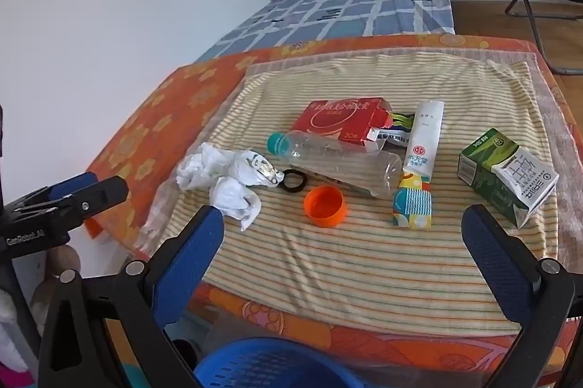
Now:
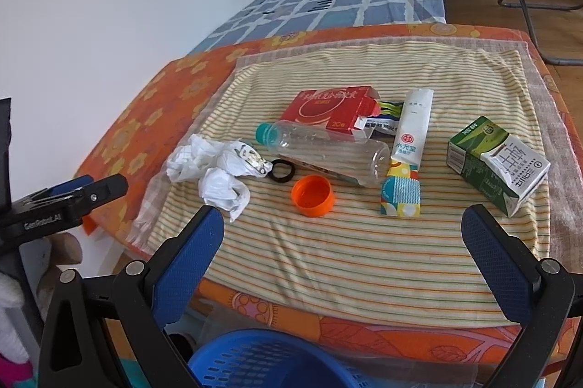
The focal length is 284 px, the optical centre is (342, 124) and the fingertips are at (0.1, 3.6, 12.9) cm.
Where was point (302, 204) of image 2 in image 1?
[314, 215]
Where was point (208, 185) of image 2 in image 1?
[220, 194]
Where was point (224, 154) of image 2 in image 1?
[236, 163]
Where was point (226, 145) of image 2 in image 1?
[237, 154]
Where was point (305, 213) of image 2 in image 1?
[317, 223]
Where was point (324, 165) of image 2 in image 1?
[336, 176]
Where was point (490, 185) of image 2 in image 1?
[500, 196]
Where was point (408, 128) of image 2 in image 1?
[419, 140]
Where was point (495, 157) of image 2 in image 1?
[505, 169]
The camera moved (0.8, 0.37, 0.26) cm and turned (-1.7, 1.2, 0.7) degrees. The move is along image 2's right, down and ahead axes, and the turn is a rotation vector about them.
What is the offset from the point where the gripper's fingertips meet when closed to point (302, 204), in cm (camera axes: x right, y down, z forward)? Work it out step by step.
In image 1: (314, 215)
Lens distortion: small
Without the rotation = (314, 215) rotated by (1.7, -1.2, -0.7) degrees = (309, 206)
Disparity in x = 309 - 302 = 7 px, too small to triangulate
Depth ≈ 31.1 cm
Right of the camera ≈ -4.6 cm
Down from the camera ≈ 9.1 cm
From the fingertips = (right, down, depth) - fingertips = (-4.6, 9.1, 31.1) - (0.1, 3.6, 12.9) = (-4.7, 5.5, 18.2) cm
Would closing now pinch that exact spot? no
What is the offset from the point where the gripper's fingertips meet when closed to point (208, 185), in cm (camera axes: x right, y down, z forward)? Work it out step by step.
In image 1: (220, 194)
Lens distortion: too large to triangulate
Depth ≈ 29.9 cm
Right of the camera ≈ -15.6 cm
Down from the camera ≈ 7.0 cm
From the fingertips = (right, down, depth) - fingertips = (-15.6, 7.0, 29.9) - (0.1, 3.6, 12.9) = (-15.7, 3.4, 17.0) cm
Would closing now pinch that exact spot? no
